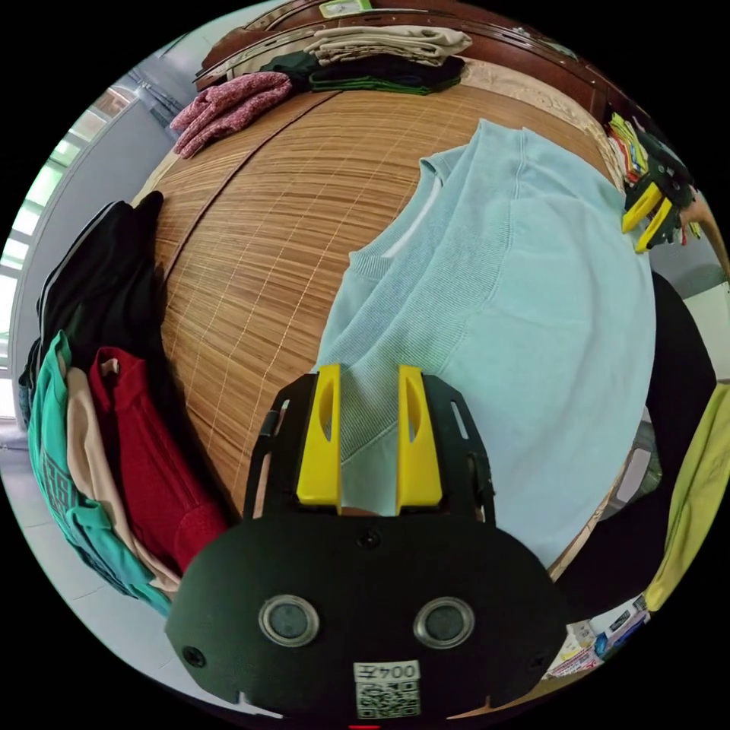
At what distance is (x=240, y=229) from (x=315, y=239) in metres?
0.139

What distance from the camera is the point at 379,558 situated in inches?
1.65

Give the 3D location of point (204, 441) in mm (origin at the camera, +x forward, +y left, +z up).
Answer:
(233, 221, -95)

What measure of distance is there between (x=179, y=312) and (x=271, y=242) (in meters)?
0.187

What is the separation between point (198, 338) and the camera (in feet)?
0.795

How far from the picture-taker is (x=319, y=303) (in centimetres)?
21.8

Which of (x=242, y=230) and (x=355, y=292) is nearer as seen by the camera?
(x=355, y=292)

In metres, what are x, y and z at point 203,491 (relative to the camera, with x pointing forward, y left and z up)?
(0.188, 0.196, -0.144)

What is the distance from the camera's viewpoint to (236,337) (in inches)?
9.13

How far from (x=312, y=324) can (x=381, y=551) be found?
0.208 meters

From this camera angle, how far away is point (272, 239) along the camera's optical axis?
23.3cm

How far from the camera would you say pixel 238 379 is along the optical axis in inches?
8.99

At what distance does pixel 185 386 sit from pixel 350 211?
12.86 inches

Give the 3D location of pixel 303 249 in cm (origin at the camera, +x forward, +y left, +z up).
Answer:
(22.6, 7.6, 14.6)

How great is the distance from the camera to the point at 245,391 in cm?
22.6

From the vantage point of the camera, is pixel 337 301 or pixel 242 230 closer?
pixel 337 301

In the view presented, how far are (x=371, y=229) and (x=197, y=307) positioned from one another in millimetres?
264

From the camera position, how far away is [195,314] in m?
0.247

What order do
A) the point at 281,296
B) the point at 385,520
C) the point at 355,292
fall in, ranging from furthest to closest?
the point at 281,296 > the point at 355,292 > the point at 385,520

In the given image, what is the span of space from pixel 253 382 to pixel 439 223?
0.268m

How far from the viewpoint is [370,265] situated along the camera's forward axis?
0.195m

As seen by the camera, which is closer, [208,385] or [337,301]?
[337,301]

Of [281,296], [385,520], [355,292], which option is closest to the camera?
[385,520]
